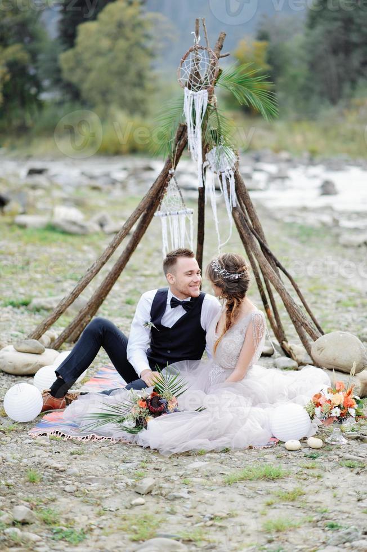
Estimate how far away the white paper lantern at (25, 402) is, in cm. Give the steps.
Endpoints: (22, 382), (22, 422)
Actual span ≈ 26.9 cm
Span in the image = 422 − 382 = 40 px
Focal length ≈ 650 px
Distance = focal length × actual span ÷ span in the image = 650 × 26.9 ÷ 40 = 437.1 cm
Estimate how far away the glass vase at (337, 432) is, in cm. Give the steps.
Endpoints: (336, 422), (336, 445)
Actual span ≈ 14.3 cm
Span in the image = 445 − 422 = 23 px
Distance = focal length × actual span ÷ span in the image = 650 × 14.3 ÷ 23 = 404.1 cm
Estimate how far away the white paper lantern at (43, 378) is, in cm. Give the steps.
Endpoints: (43, 366), (43, 391)
Actual span ≈ 18.3 cm
Span in the image = 391 − 366 = 25 px
Distance = focal length × actual span ÷ span in the image = 650 × 18.3 ÷ 25 = 475.8 cm
